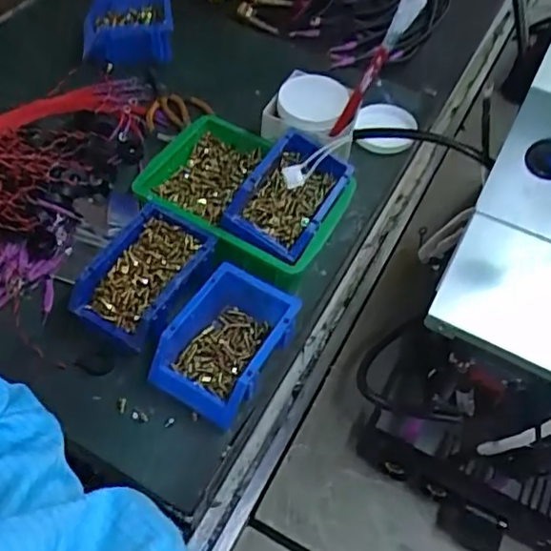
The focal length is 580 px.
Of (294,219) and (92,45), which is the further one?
(92,45)

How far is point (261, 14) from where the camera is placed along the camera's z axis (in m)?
1.116

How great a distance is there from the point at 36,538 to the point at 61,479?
45 millimetres

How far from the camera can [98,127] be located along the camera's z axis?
2.910 ft

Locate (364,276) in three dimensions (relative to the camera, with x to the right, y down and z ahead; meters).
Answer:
(0.126, 0.002, 0.828)

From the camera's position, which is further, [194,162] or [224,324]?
[194,162]

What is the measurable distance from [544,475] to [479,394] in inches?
4.47

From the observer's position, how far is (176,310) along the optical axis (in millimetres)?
647

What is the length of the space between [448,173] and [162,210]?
47.6cm

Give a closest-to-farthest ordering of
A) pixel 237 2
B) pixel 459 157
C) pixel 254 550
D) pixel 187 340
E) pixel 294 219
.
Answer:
pixel 254 550 → pixel 187 340 → pixel 294 219 → pixel 459 157 → pixel 237 2

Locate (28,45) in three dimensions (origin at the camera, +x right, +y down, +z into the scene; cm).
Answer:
(-43.0, -40.1, 101.8)

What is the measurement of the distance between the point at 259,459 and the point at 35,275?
0.361m

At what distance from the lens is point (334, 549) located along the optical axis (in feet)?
1.974

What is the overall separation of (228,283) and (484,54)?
0.832 m

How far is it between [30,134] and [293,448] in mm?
561

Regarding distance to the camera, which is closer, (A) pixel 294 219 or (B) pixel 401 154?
(A) pixel 294 219

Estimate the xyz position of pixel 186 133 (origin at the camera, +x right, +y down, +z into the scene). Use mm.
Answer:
(-130, -206, 853)

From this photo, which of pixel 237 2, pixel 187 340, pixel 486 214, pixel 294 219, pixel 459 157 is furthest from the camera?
pixel 237 2

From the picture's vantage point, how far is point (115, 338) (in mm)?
663

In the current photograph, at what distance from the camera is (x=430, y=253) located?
60.5cm

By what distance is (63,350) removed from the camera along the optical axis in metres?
0.685

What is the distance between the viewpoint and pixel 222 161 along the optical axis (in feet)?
2.716

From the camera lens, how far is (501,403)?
624 mm
